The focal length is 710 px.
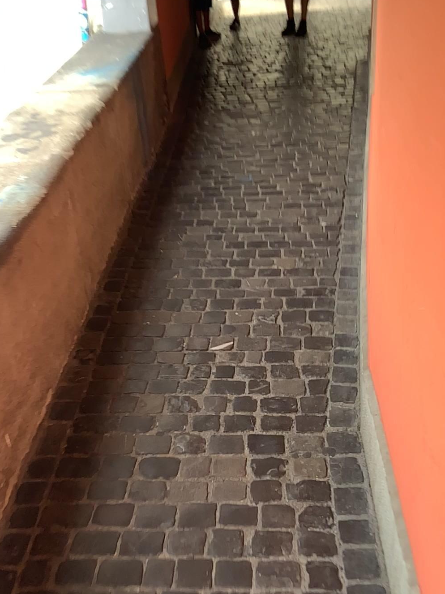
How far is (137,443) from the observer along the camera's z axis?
2120 mm

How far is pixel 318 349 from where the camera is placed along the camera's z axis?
248cm

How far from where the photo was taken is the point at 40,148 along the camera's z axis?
2691mm

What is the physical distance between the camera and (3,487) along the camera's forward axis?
191cm

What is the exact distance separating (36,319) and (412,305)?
1.27m

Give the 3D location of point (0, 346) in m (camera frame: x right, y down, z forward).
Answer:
(-0.60, 0.13, 1.92)

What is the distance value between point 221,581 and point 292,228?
1.99 m

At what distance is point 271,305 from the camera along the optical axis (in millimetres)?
2766

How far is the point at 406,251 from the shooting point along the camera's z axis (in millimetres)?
1452

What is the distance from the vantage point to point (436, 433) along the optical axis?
1.21 meters

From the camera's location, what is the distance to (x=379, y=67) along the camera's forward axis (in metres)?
1.58

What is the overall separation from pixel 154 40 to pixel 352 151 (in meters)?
1.49

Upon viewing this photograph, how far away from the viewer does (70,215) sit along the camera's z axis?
2.65 meters

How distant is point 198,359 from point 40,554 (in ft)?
2.93

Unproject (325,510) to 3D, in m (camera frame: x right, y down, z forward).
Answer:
(0.27, 0.56, 1.85)

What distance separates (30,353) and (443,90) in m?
1.48

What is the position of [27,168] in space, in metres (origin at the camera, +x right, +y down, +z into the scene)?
(-0.69, -0.45, 2.50)

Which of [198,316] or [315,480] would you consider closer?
[315,480]

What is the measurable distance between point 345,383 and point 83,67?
2.49 metres
